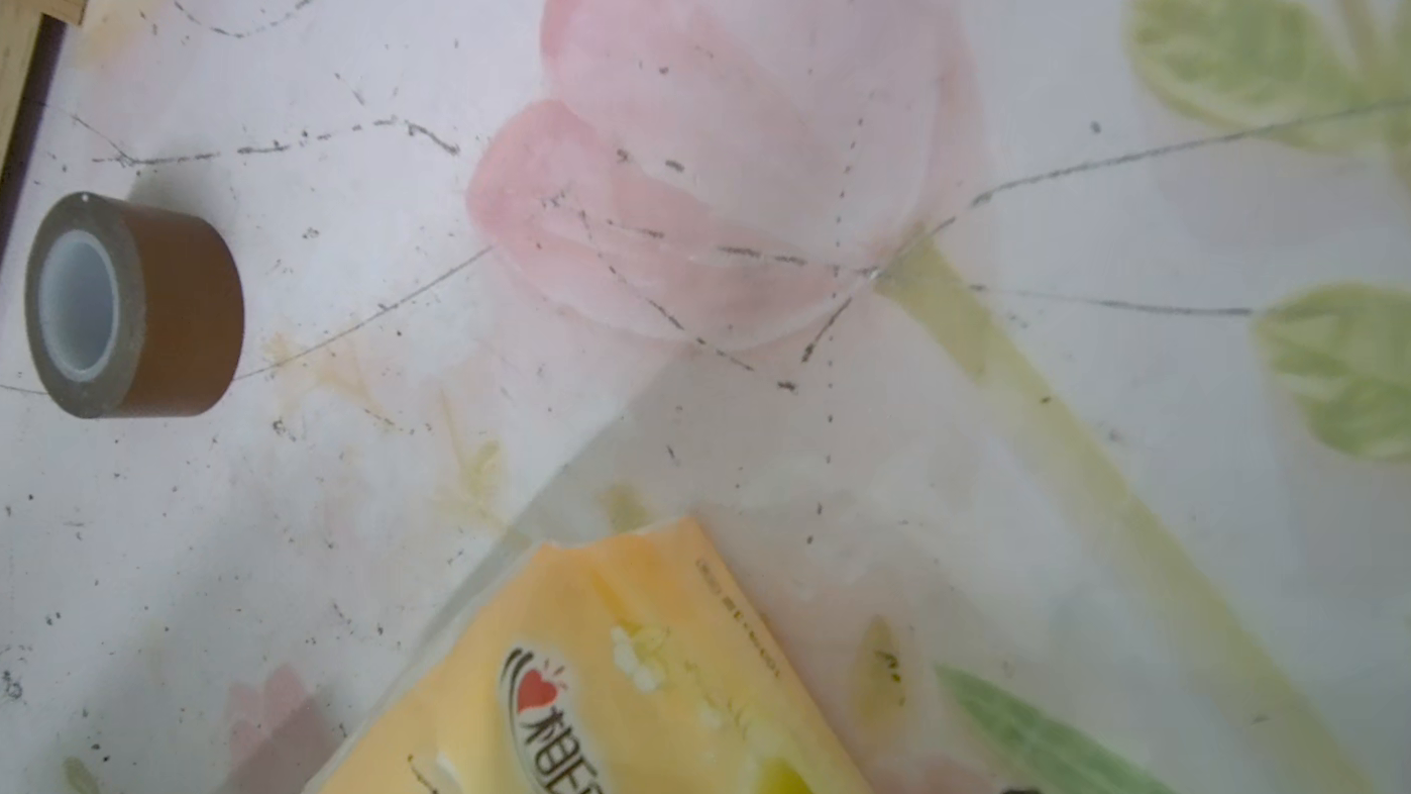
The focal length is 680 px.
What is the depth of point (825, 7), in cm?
12.8
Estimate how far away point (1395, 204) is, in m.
0.10
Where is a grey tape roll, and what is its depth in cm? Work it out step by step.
Pixel: (130, 273)
Opposite edges: (25, 305), (242, 305)
Size in the image = 242 - 25 = 217 px
Real size: about 6.0 cm
Depth = focal length * real size / size in the image = 680 * 6.0 / 217 = 18.8 cm
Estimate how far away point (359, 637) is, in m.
0.18
